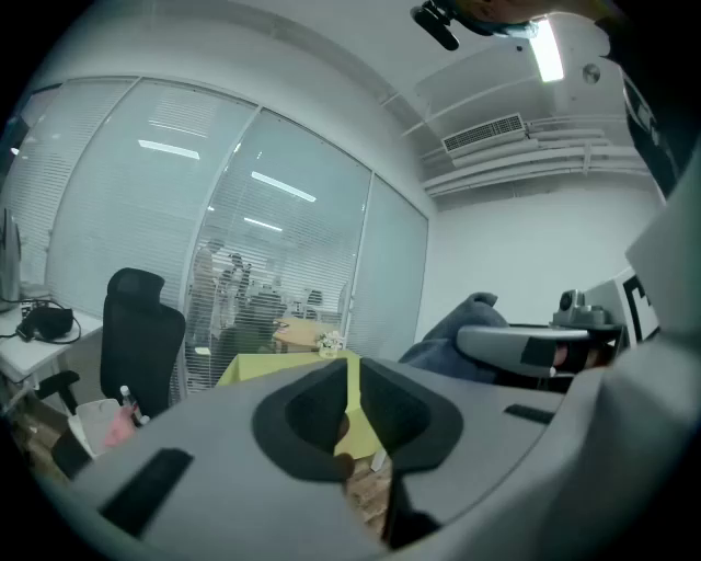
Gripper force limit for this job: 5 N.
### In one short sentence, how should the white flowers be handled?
Hold them gently and keep them upright so the blooms aren't crushed.

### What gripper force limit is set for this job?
5 N

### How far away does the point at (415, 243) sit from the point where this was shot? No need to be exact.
I'd say 1.9m.

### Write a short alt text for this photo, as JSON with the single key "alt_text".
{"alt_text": "Fisheye view from a gripper in an office with glass partitions and blinds"}

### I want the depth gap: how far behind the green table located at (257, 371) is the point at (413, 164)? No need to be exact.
I'd say 1.3m.

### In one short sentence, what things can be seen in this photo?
A gripper, a black office chair, a white desk, a yellow-green surface, white flowers, glass partitions with blinds and an air conditioning unit are in view.

